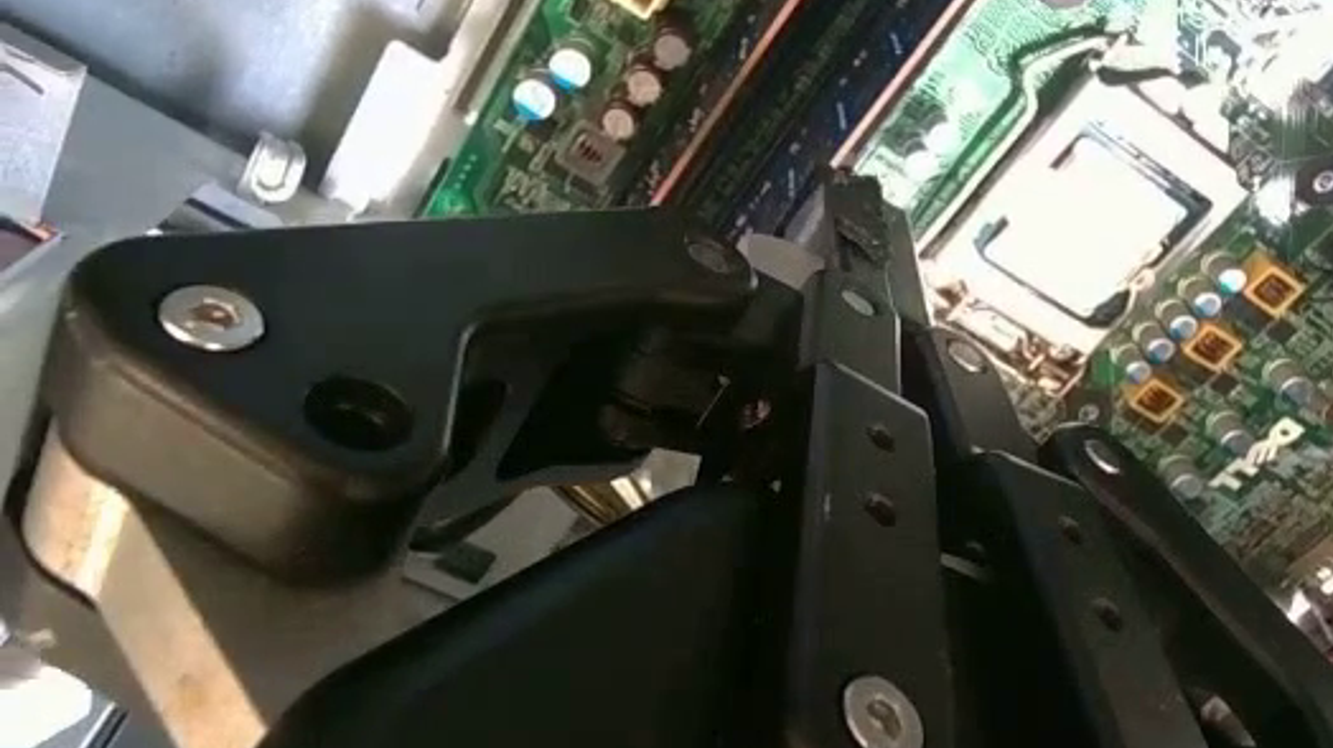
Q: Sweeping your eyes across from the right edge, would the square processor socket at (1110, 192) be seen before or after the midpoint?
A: before
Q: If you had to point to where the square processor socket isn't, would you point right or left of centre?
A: left
